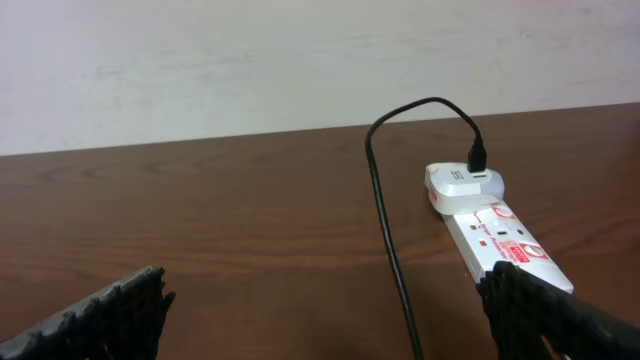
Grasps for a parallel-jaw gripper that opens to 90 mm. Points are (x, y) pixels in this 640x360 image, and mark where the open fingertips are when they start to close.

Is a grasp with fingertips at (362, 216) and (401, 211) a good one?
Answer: Yes

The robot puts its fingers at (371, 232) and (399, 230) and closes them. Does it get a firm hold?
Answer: Yes

